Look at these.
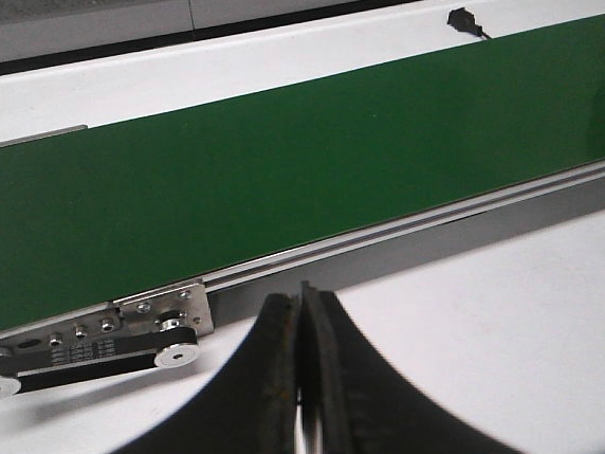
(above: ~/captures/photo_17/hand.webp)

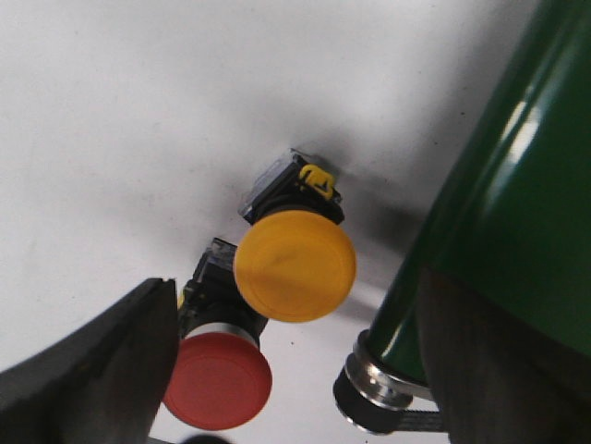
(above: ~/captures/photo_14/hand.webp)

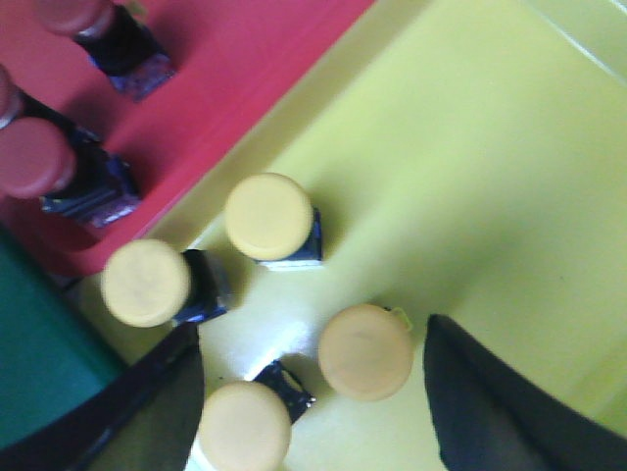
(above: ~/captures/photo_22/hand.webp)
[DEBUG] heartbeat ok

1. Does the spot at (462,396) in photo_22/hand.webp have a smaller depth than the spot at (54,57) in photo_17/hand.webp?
Yes.
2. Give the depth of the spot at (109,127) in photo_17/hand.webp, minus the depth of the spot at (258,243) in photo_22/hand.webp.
17.9 cm.
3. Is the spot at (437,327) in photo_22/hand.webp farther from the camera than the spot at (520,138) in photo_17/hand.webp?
No.
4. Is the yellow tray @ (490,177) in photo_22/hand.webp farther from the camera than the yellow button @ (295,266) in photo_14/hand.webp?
Yes.
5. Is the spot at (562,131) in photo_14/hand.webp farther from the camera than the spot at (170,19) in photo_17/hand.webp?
No.
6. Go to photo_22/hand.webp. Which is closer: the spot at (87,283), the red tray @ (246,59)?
The spot at (87,283).
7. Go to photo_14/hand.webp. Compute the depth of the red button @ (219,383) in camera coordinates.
15.2 cm.
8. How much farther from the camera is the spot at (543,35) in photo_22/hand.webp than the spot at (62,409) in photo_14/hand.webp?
21.8 cm.
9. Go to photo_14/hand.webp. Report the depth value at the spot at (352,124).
20.2 cm.
